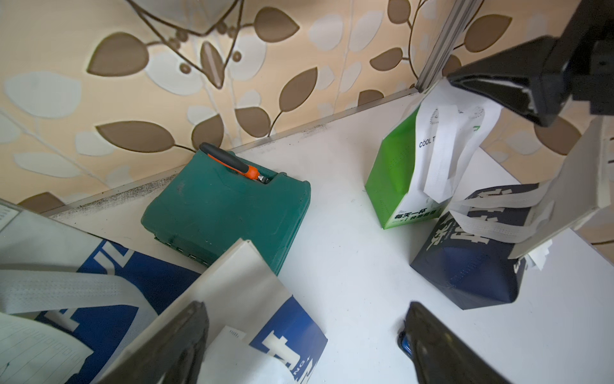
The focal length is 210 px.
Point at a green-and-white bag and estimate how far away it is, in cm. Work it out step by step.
Position in the image: (421, 164)
Opposite edges: (388, 134), (460, 178)
Size in the image = sqrt((460 - 388)^2 + (178 - 134)^2) = 84 px
Actual size: about 11.6 cm
Distance from the camera = focal length * actual size / size in the image = 210 * 11.6 / 84 = 29.0 cm
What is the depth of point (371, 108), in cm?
60.8
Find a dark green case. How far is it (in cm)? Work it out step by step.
Position in the image: (214, 207)
Opposite edges: (165, 188), (294, 237)
Size in the image = sqrt((294 - 165)^2 + (237 - 188)^2) = 138 px
Actual size: about 24.2 cm
Distance from the camera = focal length * actual size / size in the image = 210 * 24.2 / 138 = 36.8 cm
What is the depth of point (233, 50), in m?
0.37
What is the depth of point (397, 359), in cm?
31.6
